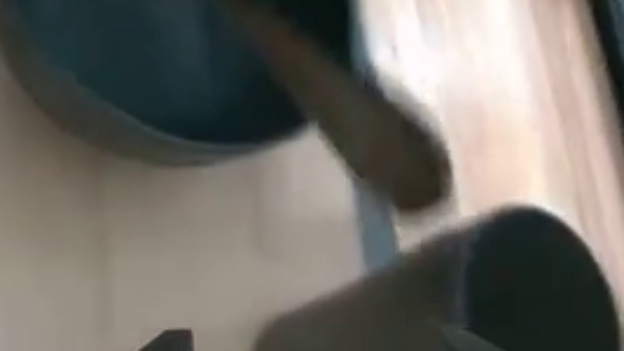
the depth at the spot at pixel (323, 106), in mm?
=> 129 millimeters
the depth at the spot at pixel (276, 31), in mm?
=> 142 millimeters
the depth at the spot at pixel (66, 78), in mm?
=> 239 millimeters
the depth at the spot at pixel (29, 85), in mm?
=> 273 millimeters
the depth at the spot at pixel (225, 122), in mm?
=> 329 millimeters
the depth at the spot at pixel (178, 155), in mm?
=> 266 millimeters
